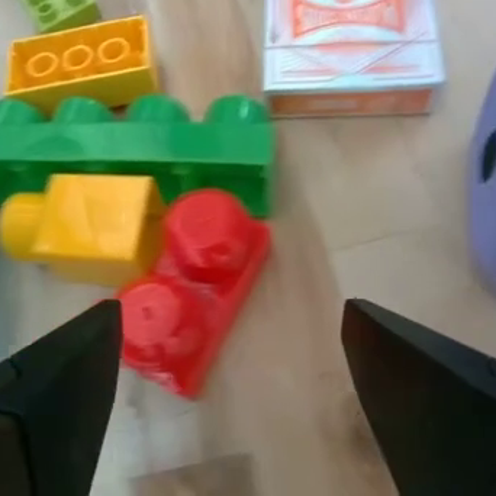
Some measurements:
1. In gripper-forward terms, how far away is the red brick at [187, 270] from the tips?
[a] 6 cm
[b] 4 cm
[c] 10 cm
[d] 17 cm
[b] 4 cm
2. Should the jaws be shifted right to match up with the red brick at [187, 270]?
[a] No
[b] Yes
[a] No
